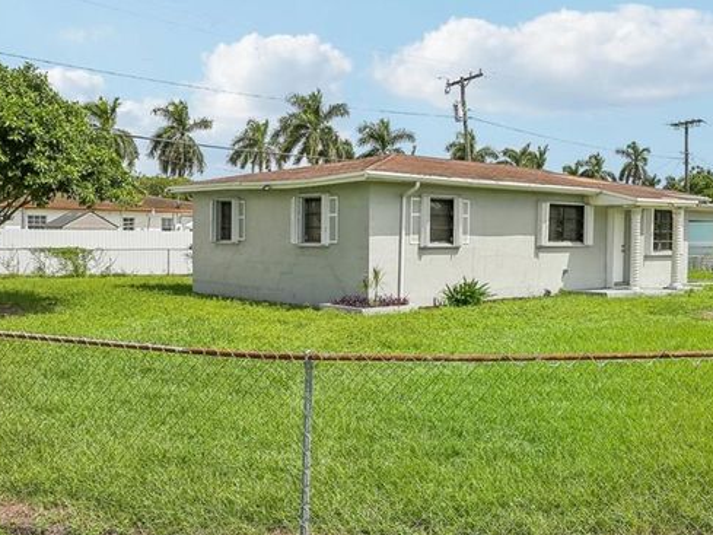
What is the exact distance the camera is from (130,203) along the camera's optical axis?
17583 millimetres

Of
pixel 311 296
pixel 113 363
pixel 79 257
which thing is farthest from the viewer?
pixel 79 257

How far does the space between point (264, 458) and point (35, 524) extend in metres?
1.55

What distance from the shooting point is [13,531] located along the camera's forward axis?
5.51 meters

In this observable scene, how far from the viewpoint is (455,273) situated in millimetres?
17873

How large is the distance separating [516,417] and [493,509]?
7.10 feet

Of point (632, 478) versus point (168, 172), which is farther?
point (168, 172)

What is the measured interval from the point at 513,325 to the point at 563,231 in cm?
672

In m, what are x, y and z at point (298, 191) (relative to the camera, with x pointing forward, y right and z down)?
(18.50, -1.22, -1.67)

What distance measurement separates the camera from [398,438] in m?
6.84

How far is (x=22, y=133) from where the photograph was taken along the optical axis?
607 inches

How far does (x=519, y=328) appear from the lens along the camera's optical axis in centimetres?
1352

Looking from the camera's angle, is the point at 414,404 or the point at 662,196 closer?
the point at 414,404

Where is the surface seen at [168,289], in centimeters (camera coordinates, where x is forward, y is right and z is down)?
(2286, -479, 50)

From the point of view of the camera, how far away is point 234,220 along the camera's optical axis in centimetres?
2036

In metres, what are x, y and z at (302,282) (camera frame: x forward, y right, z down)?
(18.45, -1.09, 0.28)

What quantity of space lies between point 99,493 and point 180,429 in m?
1.55

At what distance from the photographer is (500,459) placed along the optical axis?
623 centimetres

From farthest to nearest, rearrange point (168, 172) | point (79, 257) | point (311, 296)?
point (168, 172) > point (79, 257) > point (311, 296)

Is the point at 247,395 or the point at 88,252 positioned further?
the point at 88,252

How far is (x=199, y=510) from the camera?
18.0ft

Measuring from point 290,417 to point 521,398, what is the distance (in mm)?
2154

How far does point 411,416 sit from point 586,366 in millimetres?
3121
